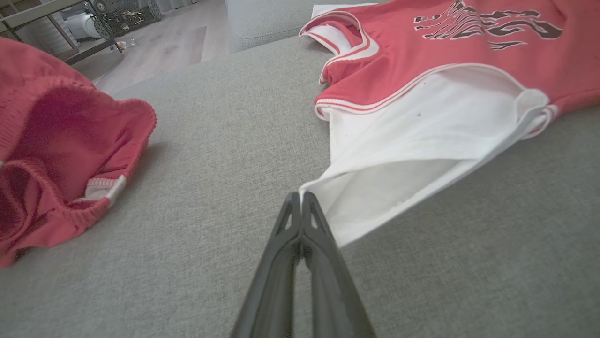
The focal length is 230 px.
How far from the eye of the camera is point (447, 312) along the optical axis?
0.349 feet

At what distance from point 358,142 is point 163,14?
139.97 inches

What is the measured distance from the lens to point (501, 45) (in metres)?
0.202

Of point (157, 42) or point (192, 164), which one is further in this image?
point (157, 42)

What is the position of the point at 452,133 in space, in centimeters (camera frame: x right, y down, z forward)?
(8.3, -2.5, 12.4)

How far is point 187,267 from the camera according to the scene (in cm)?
13.3

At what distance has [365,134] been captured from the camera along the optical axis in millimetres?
135

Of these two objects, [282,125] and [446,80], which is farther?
[282,125]

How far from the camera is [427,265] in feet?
0.384

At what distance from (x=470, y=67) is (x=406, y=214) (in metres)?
0.108

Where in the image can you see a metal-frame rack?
(42, 14)

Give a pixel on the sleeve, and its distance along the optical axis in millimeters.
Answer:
(422, 126), 131 millimeters

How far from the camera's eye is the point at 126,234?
0.152 meters

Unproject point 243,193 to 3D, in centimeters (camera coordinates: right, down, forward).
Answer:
(-3.9, 1.0, 15.6)

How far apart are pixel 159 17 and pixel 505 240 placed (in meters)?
3.388

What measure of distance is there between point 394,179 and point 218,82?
0.797 feet

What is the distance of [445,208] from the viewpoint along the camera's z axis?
131 millimetres

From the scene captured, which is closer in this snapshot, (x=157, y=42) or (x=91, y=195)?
(x=91, y=195)

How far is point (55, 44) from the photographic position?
214.8 cm
